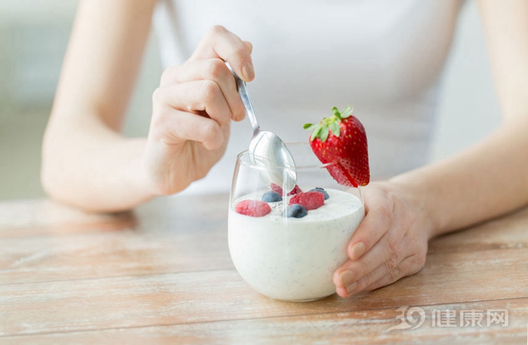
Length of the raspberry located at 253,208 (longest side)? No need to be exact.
about 2cm
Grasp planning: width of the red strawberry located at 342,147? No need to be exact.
about 3cm
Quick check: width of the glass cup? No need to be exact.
about 8cm
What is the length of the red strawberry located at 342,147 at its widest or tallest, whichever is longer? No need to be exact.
about 5cm
